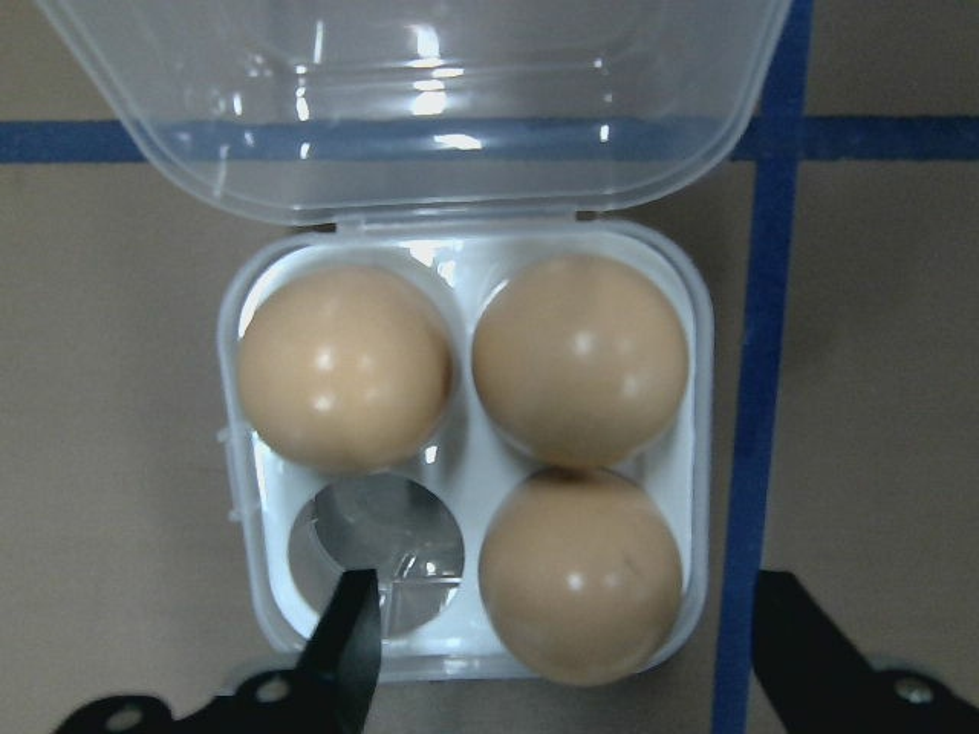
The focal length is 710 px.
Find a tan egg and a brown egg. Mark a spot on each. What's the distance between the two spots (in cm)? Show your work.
Tan egg: pixel (578, 344), depth ≈ 12.3 cm
Brown egg: pixel (578, 558), depth ≈ 13.6 cm
Difference in the image plane ≈ 4.1 cm
Depth difference = 13.6 - 12.3 = 1.3 cm
Distance = √(difference in the image plane² + depth difference²) = √(4.1² + 1.3²) = 4.3 cm
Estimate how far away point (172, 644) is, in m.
0.203
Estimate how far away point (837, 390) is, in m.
0.182
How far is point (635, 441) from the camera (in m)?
0.129
